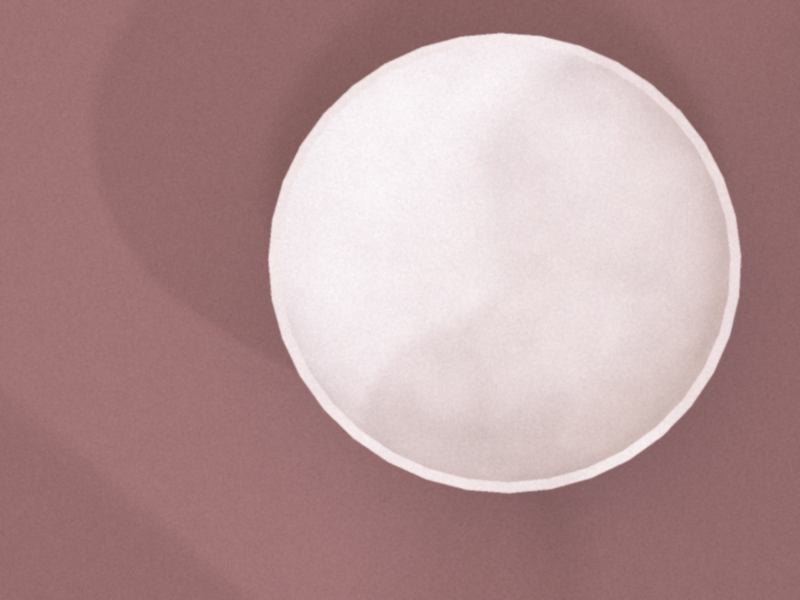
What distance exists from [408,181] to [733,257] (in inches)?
4.08

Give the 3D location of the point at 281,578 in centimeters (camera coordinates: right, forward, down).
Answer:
(-3.5, 68.0, 8.3)

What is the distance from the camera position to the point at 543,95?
694 mm

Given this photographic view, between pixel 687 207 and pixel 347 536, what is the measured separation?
0.14 metres

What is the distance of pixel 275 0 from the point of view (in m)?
0.72

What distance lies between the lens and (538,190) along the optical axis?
70.1cm

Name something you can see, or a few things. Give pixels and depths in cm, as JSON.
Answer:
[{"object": "bowl", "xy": [504, 263], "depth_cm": 69.6}]

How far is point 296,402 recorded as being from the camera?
2.267 ft

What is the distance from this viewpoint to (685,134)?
0.67m

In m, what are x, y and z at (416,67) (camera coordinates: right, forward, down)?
(0.005, 0.681, -0.070)

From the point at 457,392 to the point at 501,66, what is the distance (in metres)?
0.10

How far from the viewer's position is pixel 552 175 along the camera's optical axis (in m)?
0.70

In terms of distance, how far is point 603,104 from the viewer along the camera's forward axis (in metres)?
0.69

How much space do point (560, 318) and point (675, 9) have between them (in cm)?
10.7

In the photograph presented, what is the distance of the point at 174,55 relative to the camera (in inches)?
28.14
